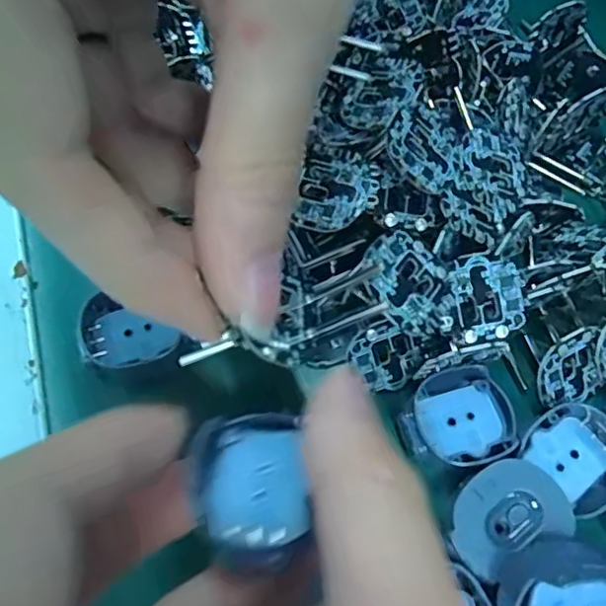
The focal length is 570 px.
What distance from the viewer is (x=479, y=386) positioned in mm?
153

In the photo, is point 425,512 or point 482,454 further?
point 482,454

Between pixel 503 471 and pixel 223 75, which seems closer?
pixel 223 75

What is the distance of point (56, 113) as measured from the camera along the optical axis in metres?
0.081

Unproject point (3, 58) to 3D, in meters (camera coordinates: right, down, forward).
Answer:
(-0.040, -0.033, 0.076)

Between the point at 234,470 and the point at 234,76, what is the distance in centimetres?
7.0

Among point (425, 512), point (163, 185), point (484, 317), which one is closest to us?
point (425, 512)

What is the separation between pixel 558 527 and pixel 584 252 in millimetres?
78

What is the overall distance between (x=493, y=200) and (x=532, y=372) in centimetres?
4.9

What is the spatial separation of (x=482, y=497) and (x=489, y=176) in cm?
8.3

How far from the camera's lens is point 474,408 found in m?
0.151

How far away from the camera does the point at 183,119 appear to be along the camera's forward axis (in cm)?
12.3

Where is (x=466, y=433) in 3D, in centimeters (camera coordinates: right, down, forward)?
(4.2, 3.4, 14.7)

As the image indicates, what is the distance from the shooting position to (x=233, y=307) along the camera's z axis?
0.318ft

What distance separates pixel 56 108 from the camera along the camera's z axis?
0.266 feet

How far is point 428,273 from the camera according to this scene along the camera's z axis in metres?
0.133

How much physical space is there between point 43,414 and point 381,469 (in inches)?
4.17

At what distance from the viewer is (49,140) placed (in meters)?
0.082

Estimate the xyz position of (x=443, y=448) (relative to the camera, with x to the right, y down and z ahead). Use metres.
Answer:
(0.036, 0.037, 0.145)

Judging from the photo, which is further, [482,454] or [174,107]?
[482,454]

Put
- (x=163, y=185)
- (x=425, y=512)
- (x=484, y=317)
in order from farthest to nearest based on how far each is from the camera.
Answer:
(x=484, y=317) > (x=163, y=185) > (x=425, y=512)

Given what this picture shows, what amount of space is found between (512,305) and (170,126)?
0.303 feet

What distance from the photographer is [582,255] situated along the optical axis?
0.541ft
